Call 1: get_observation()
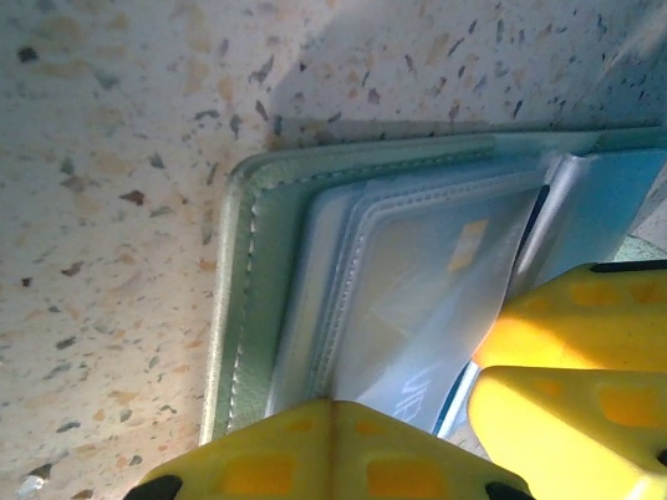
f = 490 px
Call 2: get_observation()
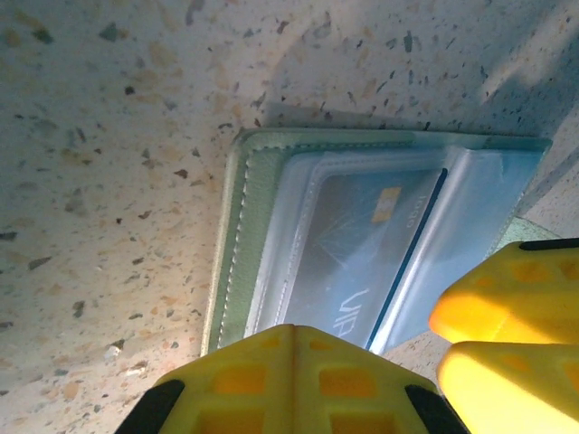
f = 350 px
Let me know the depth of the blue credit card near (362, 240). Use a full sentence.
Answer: The distance from the camera to the blue credit card near (362, 240) is 0.103 metres.
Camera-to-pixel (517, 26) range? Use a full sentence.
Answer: The depth of pixel (517, 26) is 0.109 metres.
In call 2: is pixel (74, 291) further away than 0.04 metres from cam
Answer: yep
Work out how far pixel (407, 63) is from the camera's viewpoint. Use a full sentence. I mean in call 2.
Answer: From where the picture was taken, pixel (407, 63) is about 0.090 metres away.
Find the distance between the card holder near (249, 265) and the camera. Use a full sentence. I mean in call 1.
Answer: The camera is separated from the card holder near (249, 265) by 0.067 metres.
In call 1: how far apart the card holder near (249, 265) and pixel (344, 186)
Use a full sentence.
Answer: The straight-line distance between the card holder near (249, 265) and pixel (344, 186) is 0.018 metres.
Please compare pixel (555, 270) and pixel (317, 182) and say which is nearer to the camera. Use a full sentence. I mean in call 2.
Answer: Comparing pixel (555, 270) and pixel (317, 182), the smaller distance from the camera belongs to pixel (317, 182).
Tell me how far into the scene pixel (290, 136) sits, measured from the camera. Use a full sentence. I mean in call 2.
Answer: Relative to the camera, pixel (290, 136) sits at a depth of 0.076 metres.
